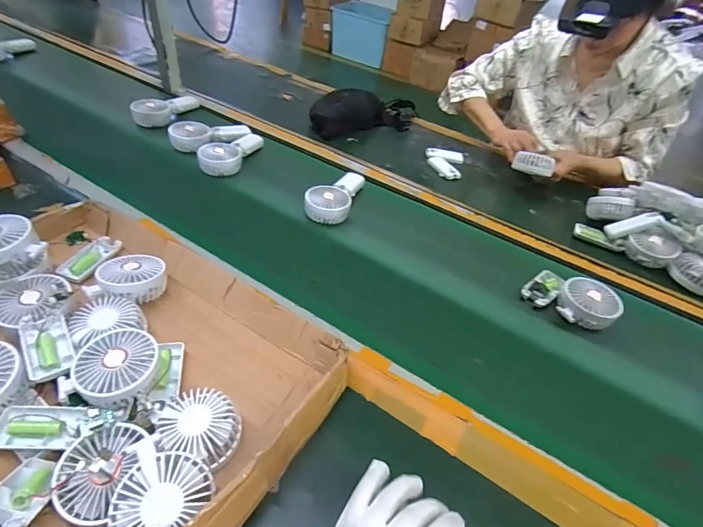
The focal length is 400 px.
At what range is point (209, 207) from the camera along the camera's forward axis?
753mm

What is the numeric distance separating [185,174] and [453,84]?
775 mm

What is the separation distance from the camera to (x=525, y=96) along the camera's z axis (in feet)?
3.502

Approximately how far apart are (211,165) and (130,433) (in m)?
0.575

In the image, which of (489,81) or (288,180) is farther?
(489,81)

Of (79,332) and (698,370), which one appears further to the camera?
(698,370)

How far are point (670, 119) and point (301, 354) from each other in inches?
38.72

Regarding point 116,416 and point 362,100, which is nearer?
point 116,416

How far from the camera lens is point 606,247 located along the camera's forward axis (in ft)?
2.659

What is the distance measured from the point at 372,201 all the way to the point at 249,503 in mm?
594

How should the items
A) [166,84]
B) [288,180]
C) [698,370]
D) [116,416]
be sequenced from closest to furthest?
[116,416] < [698,370] < [288,180] < [166,84]

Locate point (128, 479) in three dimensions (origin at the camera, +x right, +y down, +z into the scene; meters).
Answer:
(-0.201, 0.194, 0.351)

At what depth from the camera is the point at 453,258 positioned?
0.731 meters

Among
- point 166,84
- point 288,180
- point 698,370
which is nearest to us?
point 698,370

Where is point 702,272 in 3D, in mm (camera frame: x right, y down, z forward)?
(631, 17, 733)

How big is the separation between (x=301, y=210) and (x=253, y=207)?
9.4 centimetres

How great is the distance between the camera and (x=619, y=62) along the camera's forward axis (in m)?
0.907

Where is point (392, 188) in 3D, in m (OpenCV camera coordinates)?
(0.087, -0.164, 0.863)

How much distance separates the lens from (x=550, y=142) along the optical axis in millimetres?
1050

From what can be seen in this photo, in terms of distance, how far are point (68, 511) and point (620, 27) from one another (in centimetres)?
115.8

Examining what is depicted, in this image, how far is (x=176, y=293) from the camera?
23.47 inches

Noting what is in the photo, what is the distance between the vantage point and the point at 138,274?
1.805 feet

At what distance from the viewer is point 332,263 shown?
27.30 inches
